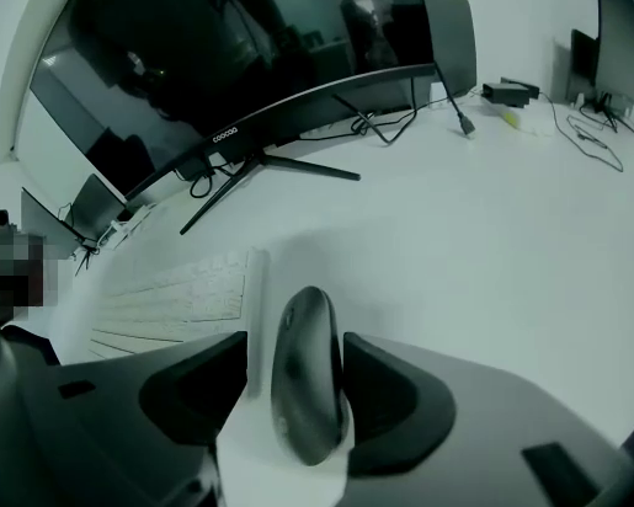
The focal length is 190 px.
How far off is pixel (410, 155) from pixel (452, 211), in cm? 11.9cm.
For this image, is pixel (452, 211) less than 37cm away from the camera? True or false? True.
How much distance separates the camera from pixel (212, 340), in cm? 7.2cm.
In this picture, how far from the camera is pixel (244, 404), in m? 0.122m.
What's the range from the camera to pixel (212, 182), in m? 0.376m.
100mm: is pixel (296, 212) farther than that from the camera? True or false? True.
